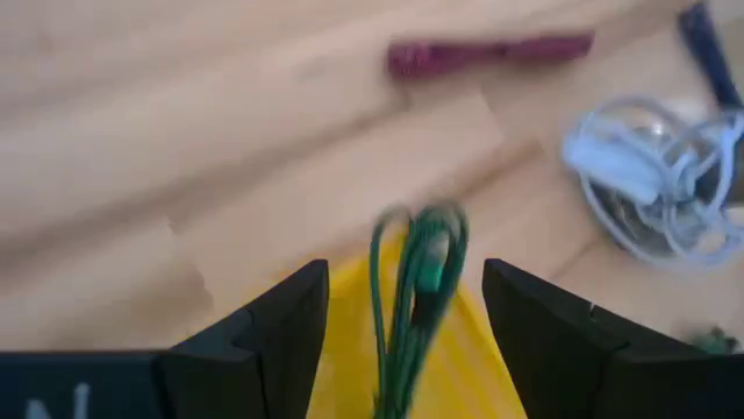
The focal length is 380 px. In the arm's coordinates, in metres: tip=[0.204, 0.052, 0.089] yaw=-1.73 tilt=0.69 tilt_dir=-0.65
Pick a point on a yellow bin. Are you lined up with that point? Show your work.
Yellow bin: at (456, 362)
Going straight down, the gripper lands at: (327, 291)
Gap right in the image ~ 0.056 m
Gap up in the image ~ -0.034 m
Image right, in the arm's axes = (cos(yaw), sin(yaw)) = (cos(-1.73), sin(-1.73)) = (-0.159, -0.987)
Image up, in the arm's axes = (-sin(yaw), cos(yaw)) = (0.987, -0.159)
Move = gap right * image right + gap up * image up = 0.056 * (-0.159, -0.987) + (-0.034) * (0.987, -0.159) = (-0.042, -0.050) m
Target = tip + move = (0.204, 0.052) + (-0.042, -0.050) = (0.162, 0.002) m
Distance to move = sqrt((-0.042)**2 + (-0.050)**2) = 0.065 m
Lined up (within 0.02 m)? 0.065 >= 0.02, so no
